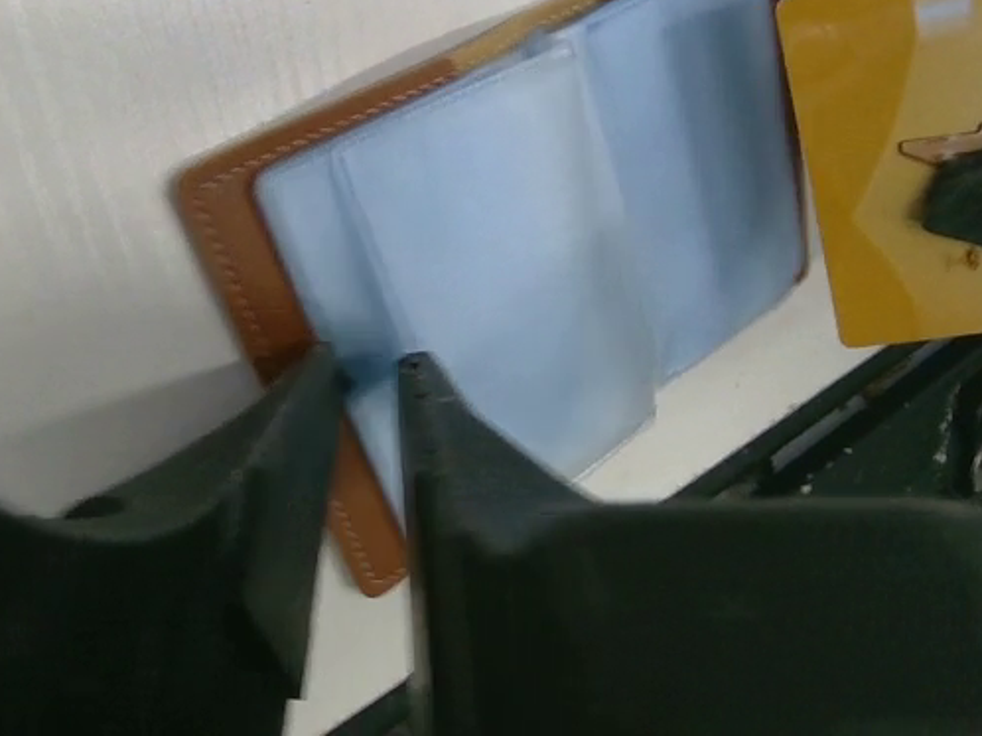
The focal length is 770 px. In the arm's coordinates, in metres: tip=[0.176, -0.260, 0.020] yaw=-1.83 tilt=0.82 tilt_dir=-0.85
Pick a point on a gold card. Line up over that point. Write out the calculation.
Gold card: at (902, 46)
Where the gripper would land: (353, 368)
Gap right in the image ≈ 0.100 m
Gap up in the image ≈ 0.062 m
Image right, in the arm's axes = (cos(yaw), sin(yaw)) = (cos(-1.83), sin(-1.83)) = (-0.256, -0.967)
Image up, in the arm's axes = (-sin(yaw), cos(yaw)) = (0.967, -0.256)
Move = gap right * image right + gap up * image up = 0.100 * (-0.256, -0.967) + 0.062 * (0.967, -0.256) = (0.034, -0.113) m
New position = tip + move = (0.176, -0.260) + (0.034, -0.113) = (0.210, -0.373) m
Length of the move = sqrt(0.034^2 + (-0.113)^2) = 0.118 m
Already lined up (within 0.02 m)? 0.118 >= 0.02, so no
